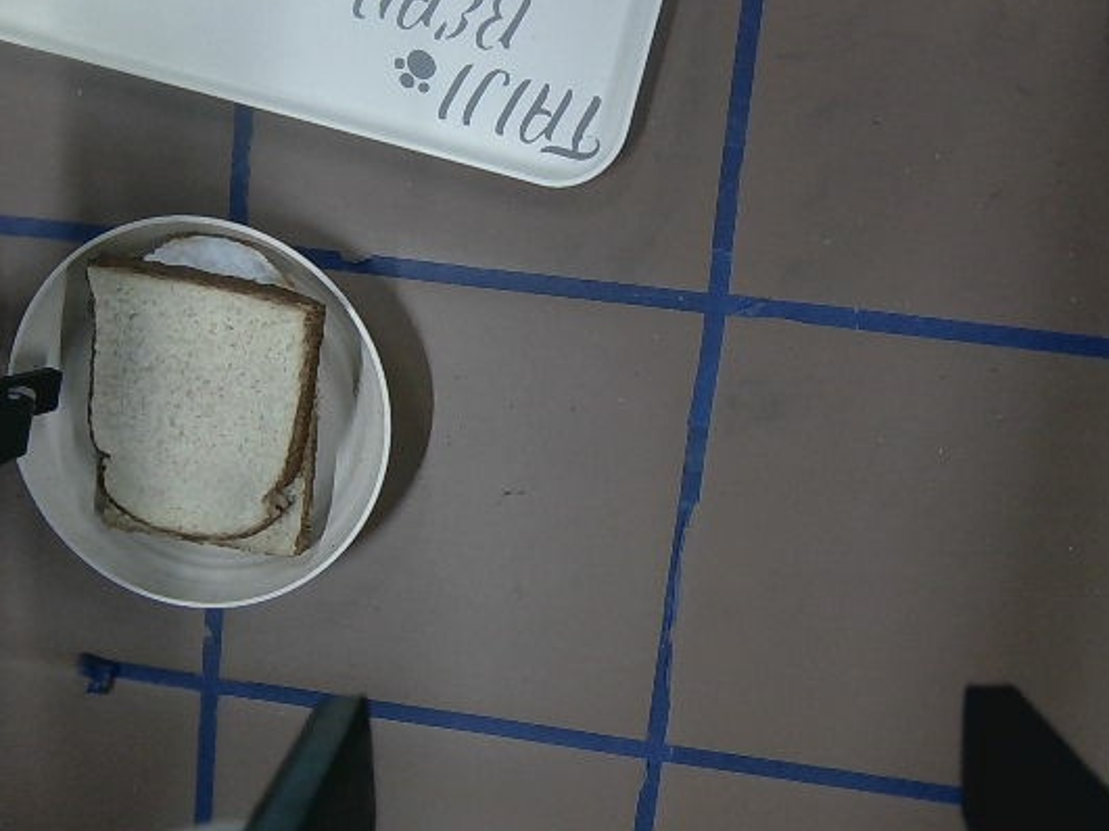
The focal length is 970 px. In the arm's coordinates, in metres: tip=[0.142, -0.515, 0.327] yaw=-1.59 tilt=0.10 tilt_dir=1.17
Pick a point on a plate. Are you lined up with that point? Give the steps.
Plate: at (170, 571)
Spot straight below the gripper: (673, 428)
Offset right in the picture ≈ -0.264 m
Offset up in the picture ≈ -0.071 m
Picture right, in the arm's axes = (cos(yaw), sin(yaw)) = (cos(-1.59), sin(-1.59)) = (-0.019, -1.000)
Picture up, in the arm's axes = (-sin(yaw), cos(yaw)) = (1.000, -0.019)
Move = offset right · picture right + offset up · picture up = -0.264 · (-0.019, -1.000) + (-0.071) · (1.000, -0.019) = (-0.066, 0.265) m
New position = tip + move = (0.142, -0.515) + (-0.066, 0.265) = (0.076, -0.250) m
Length of the move = √((-0.066)² + 0.265²) = 0.273 m
Lined up (within 0.02 m)? 0.273 ≥ 0.02, so no
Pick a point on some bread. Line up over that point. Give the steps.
Bread: at (205, 358)
Spot straight below the gripper: (673, 428)
Offset right in the picture ≈ -0.221 m
Offset up in the picture ≈ 0.043 m
Picture right, in the arm's axes = (cos(yaw), sin(yaw)) = (cos(-1.59), sin(-1.59)) = (-0.019, -1.000)
Picture up, in the arm's axes = (-sin(yaw), cos(yaw)) = (1.000, -0.019)
Move = offset right · picture right + offset up · picture up = -0.221 · (-0.019, -1.000) + 0.043 · (1.000, -0.019) = (0.047, 0.220) m
New position = tip + move = (0.142, -0.515) + (0.047, 0.220) = (0.189, -0.295) m
Length of the move = √(0.047² + 0.220²) = 0.225 m
Lined up before moving (within 0.02 m)? 0.225 ≥ 0.02, so no
